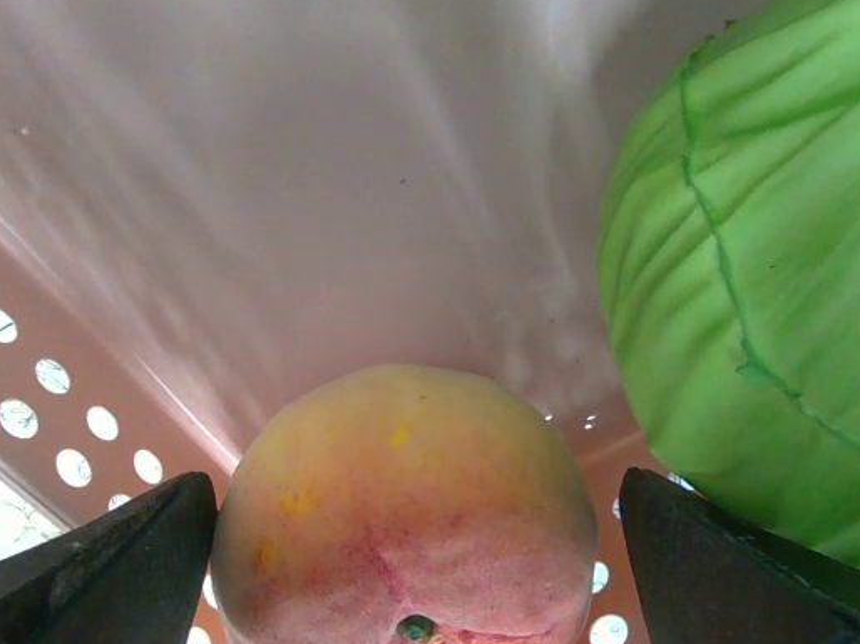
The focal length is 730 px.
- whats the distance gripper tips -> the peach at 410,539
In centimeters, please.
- Around 3 cm, I'd say.
